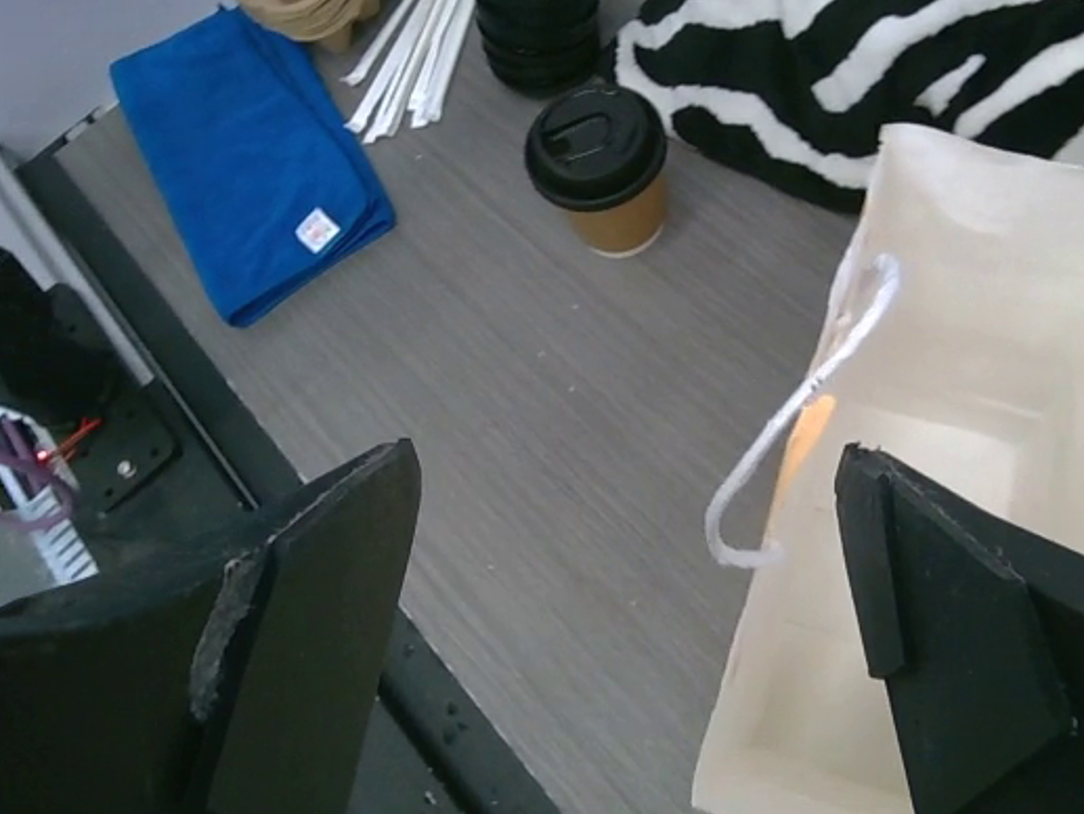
What would you say the width of the lid @ (596, 145) is?
Options: 8.3 cm | 15.5 cm
=> 8.3 cm
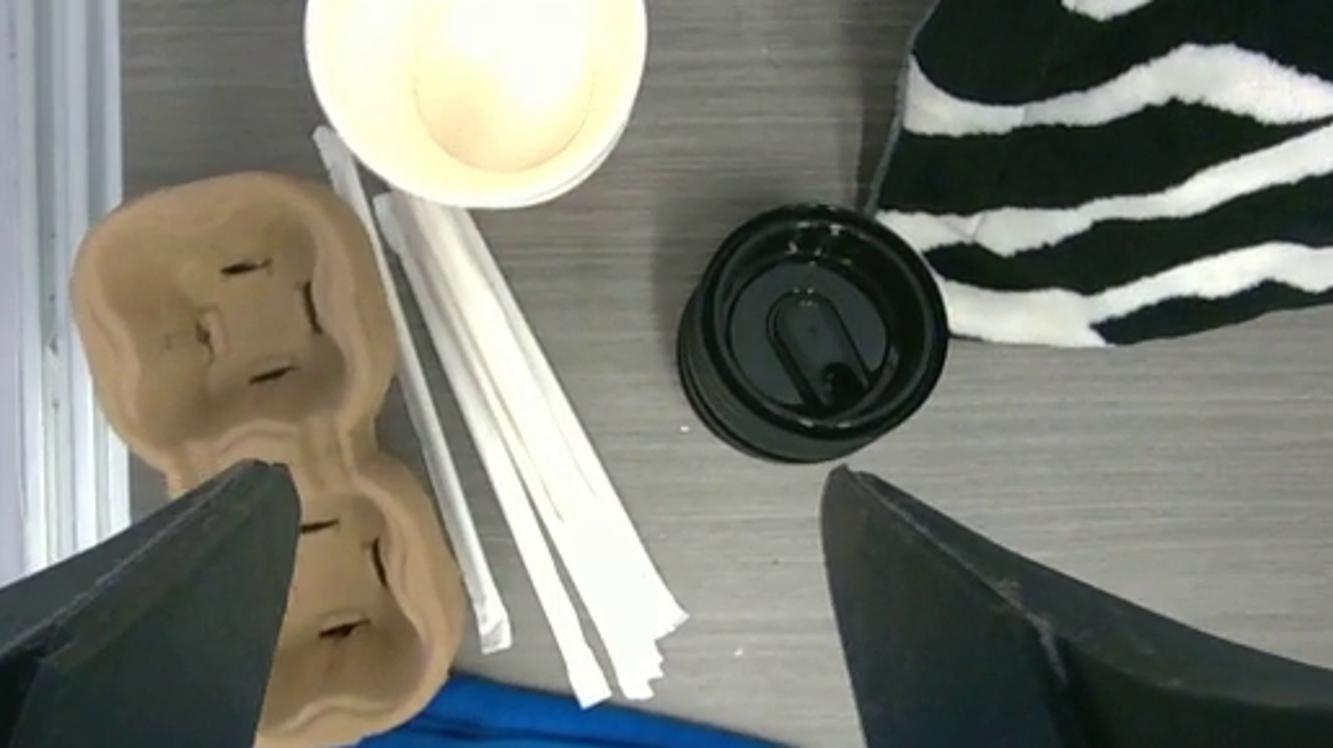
What would you say the width of the black lid @ (811, 348) is?
Options: 12.4 cm | 17.5 cm | 8.8 cm
=> 8.8 cm
